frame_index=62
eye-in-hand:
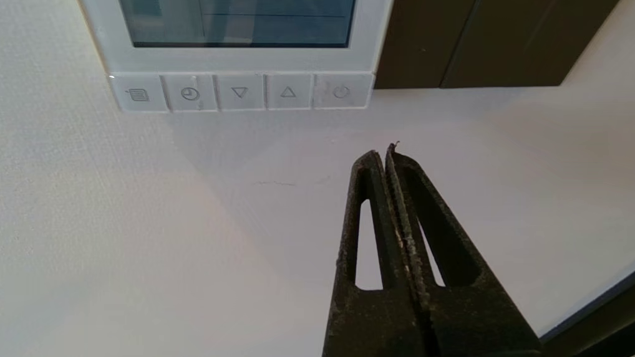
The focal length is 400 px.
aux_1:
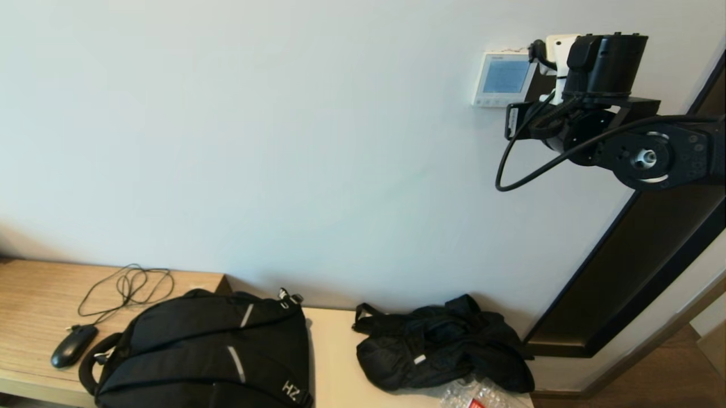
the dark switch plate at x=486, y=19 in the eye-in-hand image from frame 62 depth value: 12.8 cm
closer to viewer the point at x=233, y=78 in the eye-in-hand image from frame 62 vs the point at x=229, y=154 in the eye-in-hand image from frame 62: The point at x=233, y=78 in the eye-in-hand image from frame 62
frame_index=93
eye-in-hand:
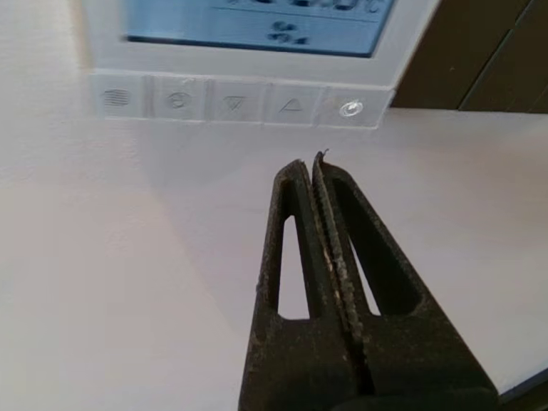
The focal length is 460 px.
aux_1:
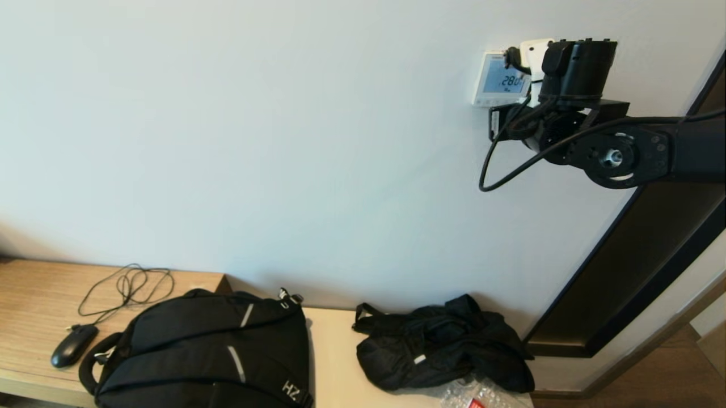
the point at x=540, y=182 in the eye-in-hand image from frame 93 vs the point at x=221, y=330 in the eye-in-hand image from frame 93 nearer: The point at x=540, y=182 in the eye-in-hand image from frame 93
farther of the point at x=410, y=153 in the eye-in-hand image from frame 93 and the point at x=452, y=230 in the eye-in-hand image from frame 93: The point at x=452, y=230 in the eye-in-hand image from frame 93
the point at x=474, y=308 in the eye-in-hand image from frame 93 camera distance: 30.4 cm
